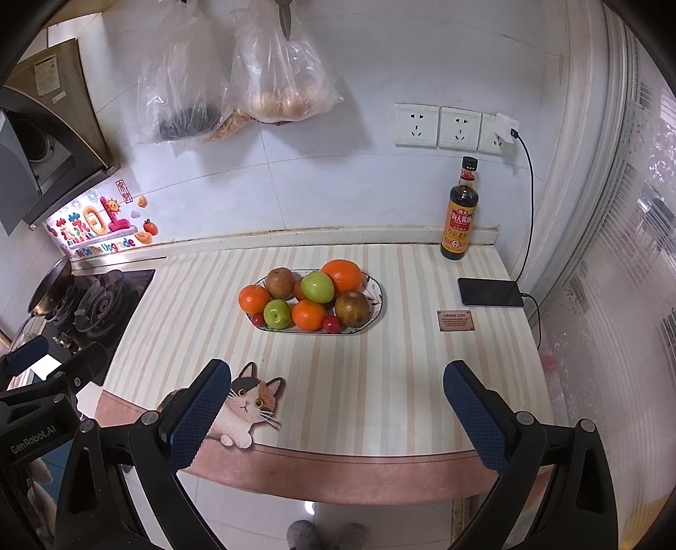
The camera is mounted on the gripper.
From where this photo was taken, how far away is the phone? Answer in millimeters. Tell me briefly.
503 mm, roughly.
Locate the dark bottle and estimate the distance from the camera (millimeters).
(461, 212), 483 mm
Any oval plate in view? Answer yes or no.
yes
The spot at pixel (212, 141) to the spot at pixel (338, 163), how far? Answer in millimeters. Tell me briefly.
267 mm
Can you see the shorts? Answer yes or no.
no
